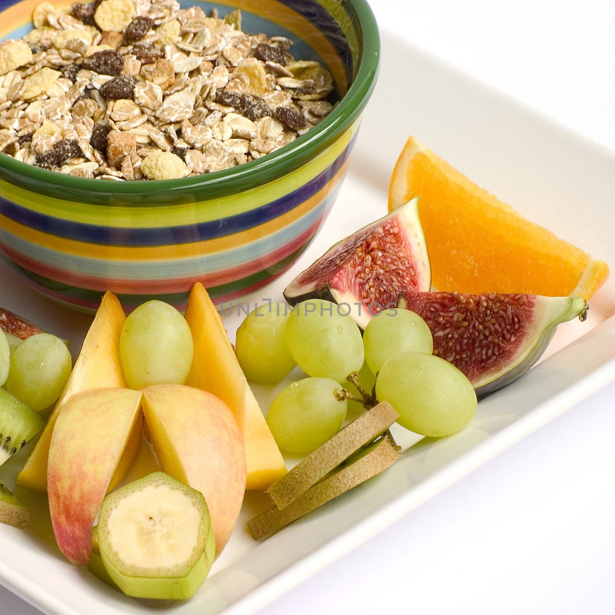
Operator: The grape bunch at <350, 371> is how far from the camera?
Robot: 33cm
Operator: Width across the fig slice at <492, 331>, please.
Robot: 3cm
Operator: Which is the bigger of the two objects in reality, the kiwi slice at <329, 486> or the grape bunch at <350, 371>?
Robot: the grape bunch
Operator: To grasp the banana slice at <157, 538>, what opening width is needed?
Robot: 3cm
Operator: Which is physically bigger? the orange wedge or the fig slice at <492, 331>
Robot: the orange wedge
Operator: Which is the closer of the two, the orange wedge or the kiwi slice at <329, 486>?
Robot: the kiwi slice
